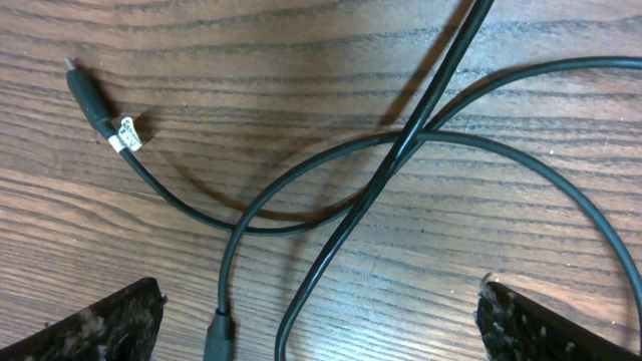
### quick one: x, y, z of the small white tag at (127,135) from the camera in inches? axes x forward, y left, z up.
[4.9, 3.0, 0.7]

### In inches, how far is the small plug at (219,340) from the fingertips along x, y and z, given camera axes x forward, y left, z up? Positive values mean it lies in that axis's positive direction from the fingertips.
[2.4, 1.9, -1.7]

